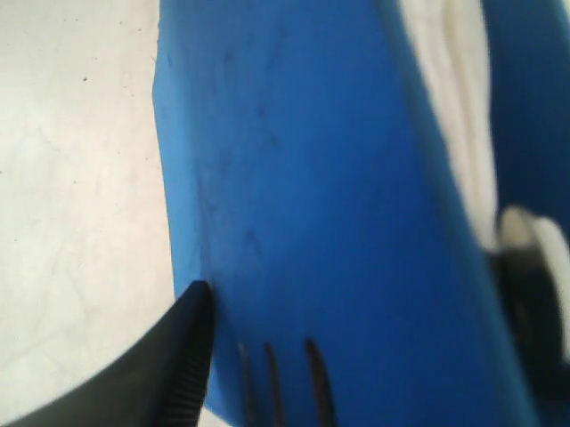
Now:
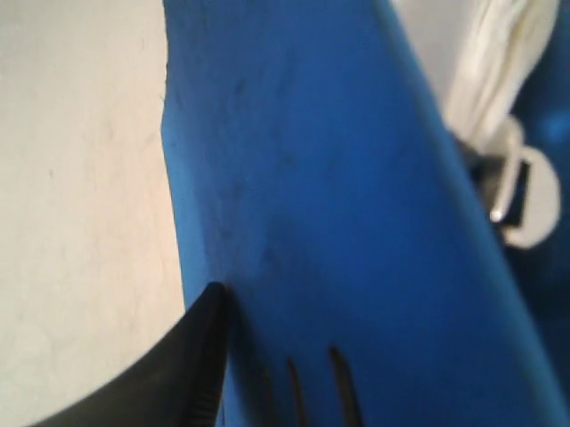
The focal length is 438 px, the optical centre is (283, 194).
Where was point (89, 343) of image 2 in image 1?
[122, 310]
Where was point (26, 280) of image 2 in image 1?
[58, 217]
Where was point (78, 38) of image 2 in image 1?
out of view
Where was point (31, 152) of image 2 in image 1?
[66, 47]
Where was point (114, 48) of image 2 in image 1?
out of view
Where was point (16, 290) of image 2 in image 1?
[48, 229]
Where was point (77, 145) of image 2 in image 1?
[116, 33]
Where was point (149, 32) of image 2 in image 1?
out of view
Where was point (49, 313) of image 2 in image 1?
[80, 263]
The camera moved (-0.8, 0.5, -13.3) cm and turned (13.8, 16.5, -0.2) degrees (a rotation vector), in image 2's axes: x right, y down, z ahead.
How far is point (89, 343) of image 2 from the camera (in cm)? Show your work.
In image 1: (122, 310)
Lens distortion: small
Without the rotation = (122, 310) rotated by (-13.8, -16.5, 0.2) degrees = (-76, 468)
Parallax in x = -76 - 89 = -165 px
Pixels from centre = -76 - 283 = -359 px
Depth = (focal length * move right - pixels from centre * move ahead) / parallax = (438 * (-0.8) - (-359) * (-13.3)) / (-165) = (-350.4 - 4774.7) / (-165) = -5125.1 / (-165) = 31.1 cm
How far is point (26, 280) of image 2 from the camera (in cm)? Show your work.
In image 1: (58, 217)
Lens distortion: small
Without the rotation = (58, 217) rotated by (-13.8, -16.5, 0.2) degrees = (-154, 345)
Parallax in x = -154 - 26 = -180 px
Pixels from centre = -154 - 283 = -437 px
Depth = (focal length * move right - pixels from centre * move ahead) / parallax = (438 * (-0.8) - (-437) * (-13.3)) / (-180) = (-350.4 - 5812.1) / (-180) = -6162.5 / (-180) = 34.2 cm
